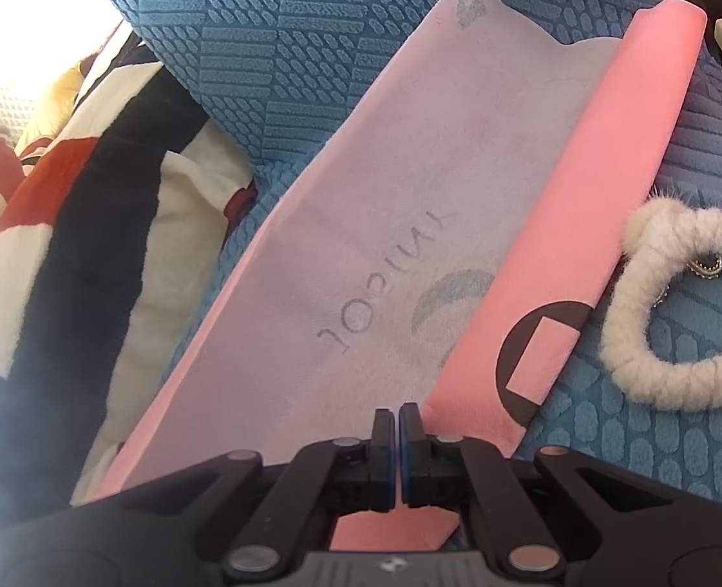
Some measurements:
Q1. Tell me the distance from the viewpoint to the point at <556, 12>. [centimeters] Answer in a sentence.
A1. From where the picture was taken, the point at <556, 12> is about 23.4 cm away.

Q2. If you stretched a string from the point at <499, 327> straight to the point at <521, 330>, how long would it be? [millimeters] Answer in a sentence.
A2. The Euclidean distance from the point at <499, 327> to the point at <521, 330> measures 7 mm.

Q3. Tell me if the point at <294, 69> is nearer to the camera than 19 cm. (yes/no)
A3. no

